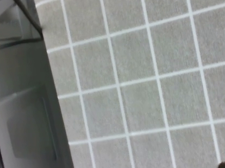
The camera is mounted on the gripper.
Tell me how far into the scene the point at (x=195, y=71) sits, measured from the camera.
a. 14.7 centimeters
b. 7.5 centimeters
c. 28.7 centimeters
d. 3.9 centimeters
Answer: c.
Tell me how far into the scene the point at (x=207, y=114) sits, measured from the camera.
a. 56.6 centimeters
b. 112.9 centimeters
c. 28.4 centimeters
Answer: c.
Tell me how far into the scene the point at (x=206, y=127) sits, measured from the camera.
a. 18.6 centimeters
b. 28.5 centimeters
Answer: b.
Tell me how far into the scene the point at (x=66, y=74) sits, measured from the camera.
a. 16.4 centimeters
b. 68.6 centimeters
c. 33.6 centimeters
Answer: c.
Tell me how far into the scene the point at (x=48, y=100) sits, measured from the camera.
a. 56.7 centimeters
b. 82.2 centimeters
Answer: a.
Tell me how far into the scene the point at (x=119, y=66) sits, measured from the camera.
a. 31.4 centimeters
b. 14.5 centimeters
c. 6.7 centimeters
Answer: a.
